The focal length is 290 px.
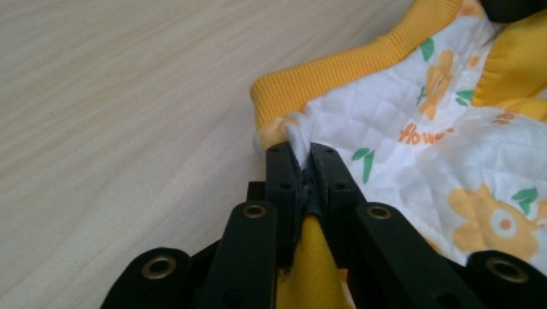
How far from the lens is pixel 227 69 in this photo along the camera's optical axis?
0.17 m

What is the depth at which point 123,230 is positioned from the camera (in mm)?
126

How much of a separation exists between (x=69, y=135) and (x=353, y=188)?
5.54 inches

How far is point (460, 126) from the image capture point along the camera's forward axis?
121 mm

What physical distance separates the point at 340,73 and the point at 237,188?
0.07 meters

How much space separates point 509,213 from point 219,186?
112 mm

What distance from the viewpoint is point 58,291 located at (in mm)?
115

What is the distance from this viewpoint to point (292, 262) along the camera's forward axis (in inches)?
3.07

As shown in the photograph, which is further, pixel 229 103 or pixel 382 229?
pixel 229 103

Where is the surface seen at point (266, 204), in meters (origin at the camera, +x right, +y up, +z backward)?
(-0.002, -0.012, -0.072)

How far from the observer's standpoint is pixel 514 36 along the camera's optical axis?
0.12 metres

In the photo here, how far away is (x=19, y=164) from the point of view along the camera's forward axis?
13.3cm

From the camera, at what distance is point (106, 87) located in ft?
0.51

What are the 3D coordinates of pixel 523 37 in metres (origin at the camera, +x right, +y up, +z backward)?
(0.102, 0.048, -0.115)

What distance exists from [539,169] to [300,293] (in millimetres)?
98

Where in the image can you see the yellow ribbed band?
[338, 64]

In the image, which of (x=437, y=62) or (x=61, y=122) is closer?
(x=437, y=62)
